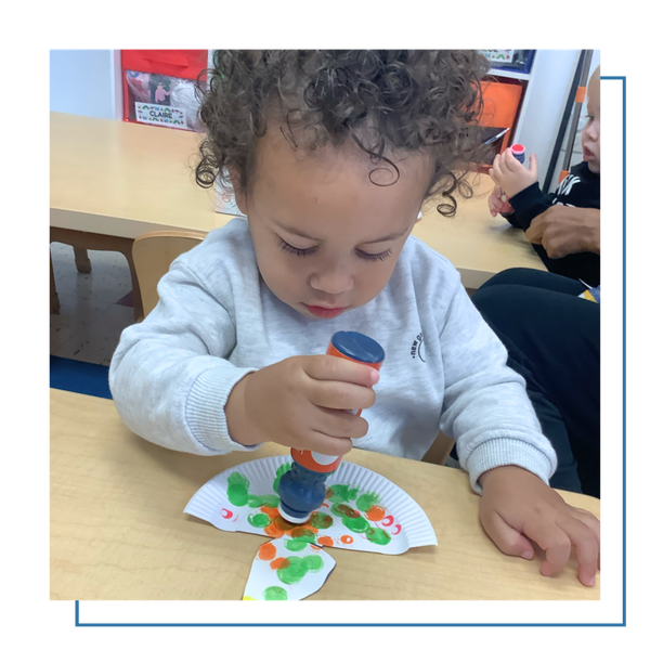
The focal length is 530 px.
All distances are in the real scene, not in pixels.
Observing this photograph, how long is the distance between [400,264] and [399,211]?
0.24m

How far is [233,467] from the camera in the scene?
1.81ft

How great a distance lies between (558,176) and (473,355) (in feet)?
8.12

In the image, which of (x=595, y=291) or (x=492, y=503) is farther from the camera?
(x=595, y=291)

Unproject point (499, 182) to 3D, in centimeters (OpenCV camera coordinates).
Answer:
(45, -37, 138)

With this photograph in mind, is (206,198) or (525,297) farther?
(206,198)

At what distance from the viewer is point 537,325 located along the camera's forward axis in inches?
37.5

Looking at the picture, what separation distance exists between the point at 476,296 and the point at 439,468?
528 millimetres

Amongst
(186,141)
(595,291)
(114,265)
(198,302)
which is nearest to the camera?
(198,302)

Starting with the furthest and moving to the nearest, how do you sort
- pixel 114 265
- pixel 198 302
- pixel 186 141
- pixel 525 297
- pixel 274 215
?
pixel 114 265
pixel 186 141
pixel 525 297
pixel 198 302
pixel 274 215

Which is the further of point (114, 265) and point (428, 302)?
point (114, 265)

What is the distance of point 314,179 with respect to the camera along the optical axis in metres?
0.50

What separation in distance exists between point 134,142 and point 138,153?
122mm

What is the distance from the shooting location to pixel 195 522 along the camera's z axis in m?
0.49

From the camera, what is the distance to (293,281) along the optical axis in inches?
22.7

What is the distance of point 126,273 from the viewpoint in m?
2.55

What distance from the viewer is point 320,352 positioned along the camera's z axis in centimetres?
73

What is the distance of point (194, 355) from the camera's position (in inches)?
22.5

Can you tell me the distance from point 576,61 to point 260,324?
2753mm

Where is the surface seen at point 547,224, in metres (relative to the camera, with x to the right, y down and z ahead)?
(0.52, -0.23, 1.23)

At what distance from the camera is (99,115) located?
308 centimetres

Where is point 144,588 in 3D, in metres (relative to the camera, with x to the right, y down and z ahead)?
(-0.14, 0.21, 0.42)

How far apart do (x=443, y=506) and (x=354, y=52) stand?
1.50ft
